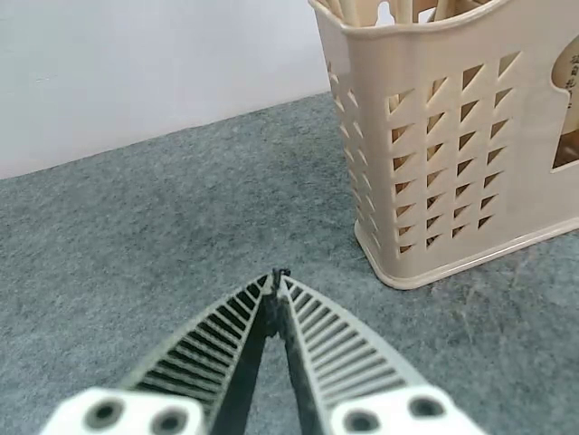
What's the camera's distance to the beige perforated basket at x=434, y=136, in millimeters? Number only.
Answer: 179
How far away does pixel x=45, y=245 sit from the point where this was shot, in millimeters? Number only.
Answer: 374
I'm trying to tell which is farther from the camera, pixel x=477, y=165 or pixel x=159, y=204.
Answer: pixel x=159, y=204
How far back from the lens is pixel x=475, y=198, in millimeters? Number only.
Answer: 214
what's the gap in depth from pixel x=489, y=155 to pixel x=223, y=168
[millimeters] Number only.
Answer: 200
